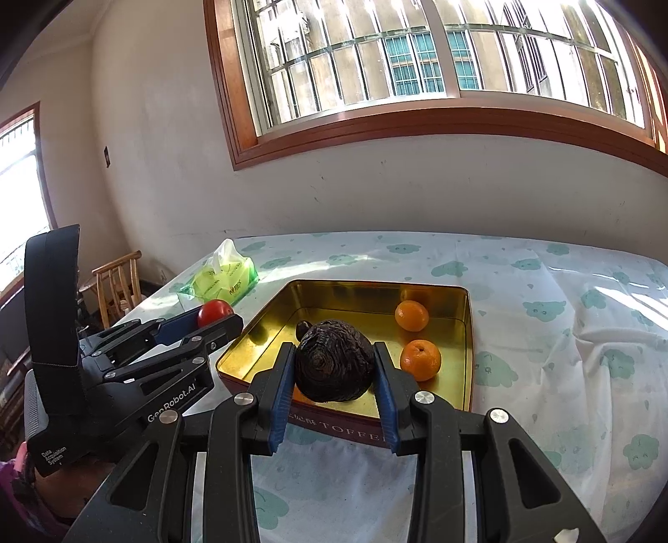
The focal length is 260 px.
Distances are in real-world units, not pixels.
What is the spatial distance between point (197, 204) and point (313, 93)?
728 mm

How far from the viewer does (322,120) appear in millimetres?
664

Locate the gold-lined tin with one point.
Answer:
(466,334)

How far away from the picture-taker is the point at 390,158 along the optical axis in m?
0.590

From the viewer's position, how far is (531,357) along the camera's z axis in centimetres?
20.9

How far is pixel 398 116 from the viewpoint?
0.512 metres

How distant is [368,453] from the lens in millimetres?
178

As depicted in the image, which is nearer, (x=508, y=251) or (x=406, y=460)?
(x=406, y=460)

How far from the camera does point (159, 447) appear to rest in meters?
0.049

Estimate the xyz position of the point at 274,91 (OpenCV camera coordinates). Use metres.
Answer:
(-0.232, -0.771, 0.797)

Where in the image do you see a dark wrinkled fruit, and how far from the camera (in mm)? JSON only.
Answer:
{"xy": [334, 362], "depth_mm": 102}

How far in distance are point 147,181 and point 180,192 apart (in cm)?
46.2

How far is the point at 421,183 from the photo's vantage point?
1.926 ft

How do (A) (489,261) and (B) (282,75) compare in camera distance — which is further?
(B) (282,75)

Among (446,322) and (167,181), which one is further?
(167,181)

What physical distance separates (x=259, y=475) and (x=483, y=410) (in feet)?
0.673

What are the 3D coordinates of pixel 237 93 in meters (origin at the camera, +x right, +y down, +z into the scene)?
(-0.348, -0.701, 0.706)

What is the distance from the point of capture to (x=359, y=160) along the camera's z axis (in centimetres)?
63.3

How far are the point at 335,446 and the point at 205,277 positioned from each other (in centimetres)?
34.2
